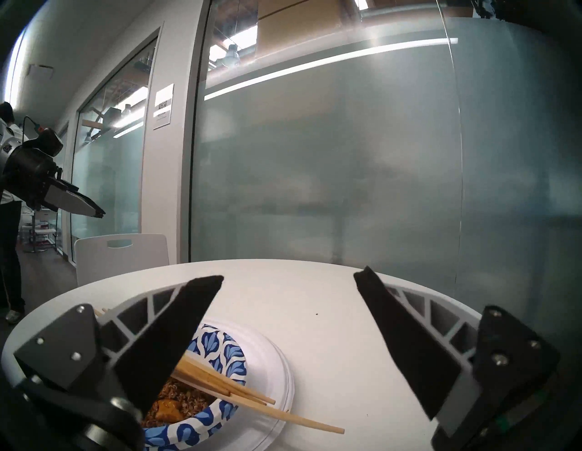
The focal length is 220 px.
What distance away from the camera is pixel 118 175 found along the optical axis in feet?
6.160

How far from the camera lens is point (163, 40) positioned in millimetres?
1434

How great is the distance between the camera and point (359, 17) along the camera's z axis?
2.694ft

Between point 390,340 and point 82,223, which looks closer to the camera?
point 390,340

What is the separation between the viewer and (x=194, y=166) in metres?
1.311

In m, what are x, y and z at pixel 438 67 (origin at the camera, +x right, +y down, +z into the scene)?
(0.541, -0.546, 0.674)

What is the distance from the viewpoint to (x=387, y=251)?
79.5 cm

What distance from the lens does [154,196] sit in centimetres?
142.5

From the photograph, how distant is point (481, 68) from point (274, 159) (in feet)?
2.929

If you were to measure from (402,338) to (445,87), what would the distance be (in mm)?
934

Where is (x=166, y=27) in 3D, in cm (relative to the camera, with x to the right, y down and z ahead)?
(-96.4, -152.3, 143.0)

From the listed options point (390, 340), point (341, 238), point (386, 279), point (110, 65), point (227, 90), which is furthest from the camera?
point (110, 65)

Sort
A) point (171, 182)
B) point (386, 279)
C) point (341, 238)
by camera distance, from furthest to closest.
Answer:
point (171, 182), point (341, 238), point (386, 279)

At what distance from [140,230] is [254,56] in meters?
1.390

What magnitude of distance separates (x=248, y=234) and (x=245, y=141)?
0.473 m

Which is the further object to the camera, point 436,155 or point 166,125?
point 166,125

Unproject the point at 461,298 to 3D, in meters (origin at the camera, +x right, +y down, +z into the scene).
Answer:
(0.590, 0.270, 0.670)

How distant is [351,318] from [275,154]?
816mm

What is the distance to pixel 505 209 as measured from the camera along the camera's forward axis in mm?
596

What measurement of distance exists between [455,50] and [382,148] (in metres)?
0.462

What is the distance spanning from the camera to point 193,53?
1242 millimetres

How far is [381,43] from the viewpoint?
0.773m

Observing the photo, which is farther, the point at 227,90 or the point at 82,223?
the point at 82,223
